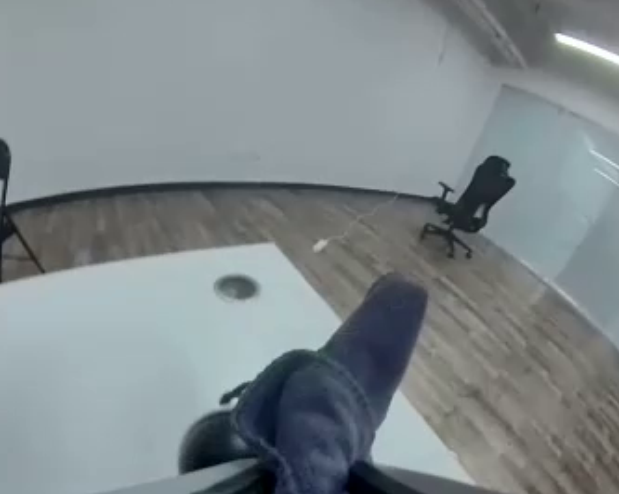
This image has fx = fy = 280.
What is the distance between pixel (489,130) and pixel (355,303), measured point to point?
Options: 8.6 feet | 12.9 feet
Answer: 12.9 feet
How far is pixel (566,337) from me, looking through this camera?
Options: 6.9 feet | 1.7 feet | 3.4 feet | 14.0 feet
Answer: 6.9 feet
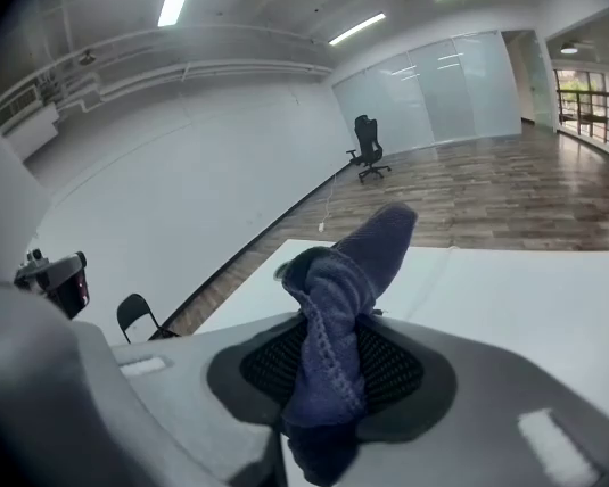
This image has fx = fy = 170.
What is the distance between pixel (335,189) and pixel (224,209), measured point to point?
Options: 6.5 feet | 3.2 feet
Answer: 6.5 feet
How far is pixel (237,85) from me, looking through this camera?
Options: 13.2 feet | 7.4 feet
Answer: 7.4 feet
